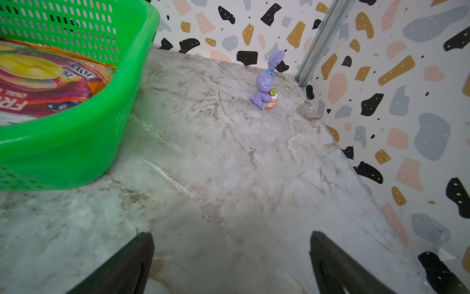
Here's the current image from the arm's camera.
how far left or right do the fingers have to go to be in line with the basket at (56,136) 86 mm left.
the depth at the basket? 80 mm.
